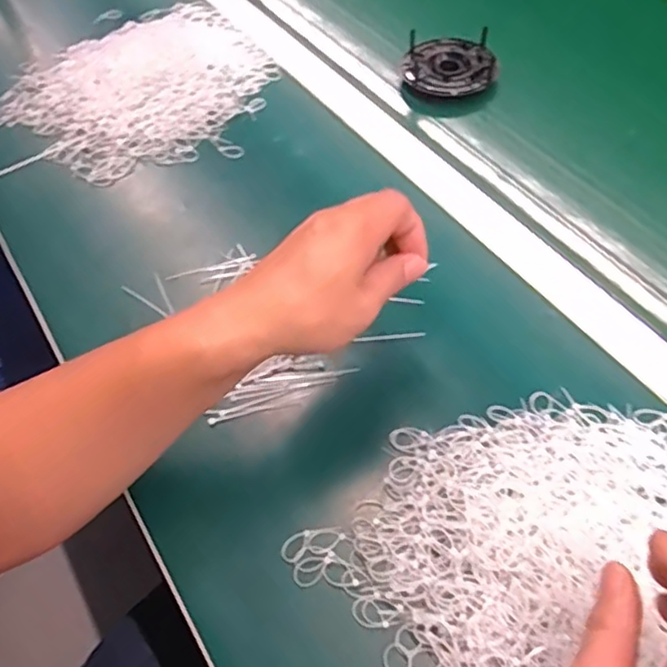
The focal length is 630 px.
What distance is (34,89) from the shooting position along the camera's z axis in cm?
71.5

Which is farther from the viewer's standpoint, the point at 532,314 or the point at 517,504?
the point at 532,314

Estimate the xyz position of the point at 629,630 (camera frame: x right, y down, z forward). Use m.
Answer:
(0.131, 0.132, 0.279)

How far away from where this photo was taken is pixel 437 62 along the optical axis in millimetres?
680

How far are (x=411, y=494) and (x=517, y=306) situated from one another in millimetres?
182

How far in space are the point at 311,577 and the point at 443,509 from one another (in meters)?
0.093

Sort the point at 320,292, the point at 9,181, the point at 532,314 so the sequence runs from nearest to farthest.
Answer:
the point at 320,292, the point at 532,314, the point at 9,181

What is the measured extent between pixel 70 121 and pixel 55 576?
0.686 meters

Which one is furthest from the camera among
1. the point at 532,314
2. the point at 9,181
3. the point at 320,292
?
the point at 9,181

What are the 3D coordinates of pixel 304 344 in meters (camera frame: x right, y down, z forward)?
(-0.016, 0.006, 0.349)

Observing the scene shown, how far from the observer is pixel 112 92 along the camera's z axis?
68.2 centimetres

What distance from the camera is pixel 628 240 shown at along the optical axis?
1.762 feet

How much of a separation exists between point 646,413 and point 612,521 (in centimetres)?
9.9

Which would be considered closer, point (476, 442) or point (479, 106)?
point (476, 442)

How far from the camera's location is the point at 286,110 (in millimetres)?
659

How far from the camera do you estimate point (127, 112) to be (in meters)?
0.662

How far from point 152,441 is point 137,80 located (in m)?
0.464

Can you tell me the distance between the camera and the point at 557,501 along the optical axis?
38.2 centimetres

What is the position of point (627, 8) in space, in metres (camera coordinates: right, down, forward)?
(0.377, -0.417, 0.808)

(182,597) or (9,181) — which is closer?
(182,597)

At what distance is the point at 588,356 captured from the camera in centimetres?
47.5

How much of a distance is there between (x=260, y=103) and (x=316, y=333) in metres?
0.410

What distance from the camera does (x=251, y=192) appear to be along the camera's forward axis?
1.947ft
